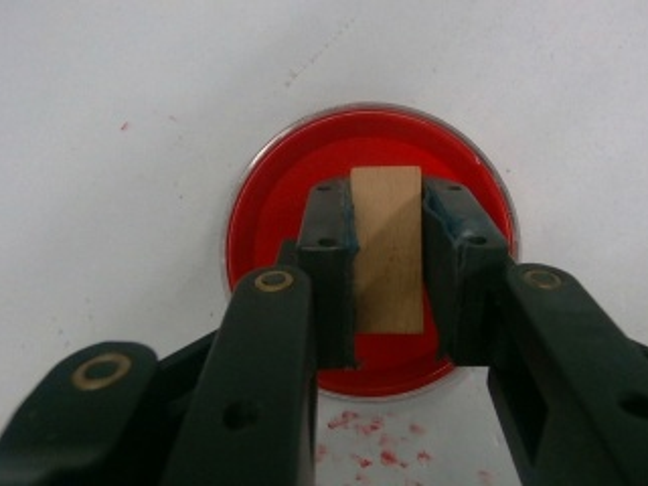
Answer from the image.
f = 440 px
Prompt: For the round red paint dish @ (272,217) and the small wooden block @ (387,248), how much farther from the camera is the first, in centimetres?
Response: The round red paint dish @ (272,217) is 2.2 cm farther back.

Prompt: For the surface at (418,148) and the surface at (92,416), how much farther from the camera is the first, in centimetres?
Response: The surface at (418,148) is 6.3 cm farther back.

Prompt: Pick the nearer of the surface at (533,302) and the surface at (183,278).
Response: It's the surface at (533,302).

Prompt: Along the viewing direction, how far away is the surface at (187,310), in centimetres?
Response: About 13.8 cm from the camera.

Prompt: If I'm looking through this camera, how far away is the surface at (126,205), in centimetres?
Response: 14.3 cm from the camera.

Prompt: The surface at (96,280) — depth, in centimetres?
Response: I'd say 14.3 cm.

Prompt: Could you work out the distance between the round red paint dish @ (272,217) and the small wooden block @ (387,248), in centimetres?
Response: The distance is about 3.7 cm.

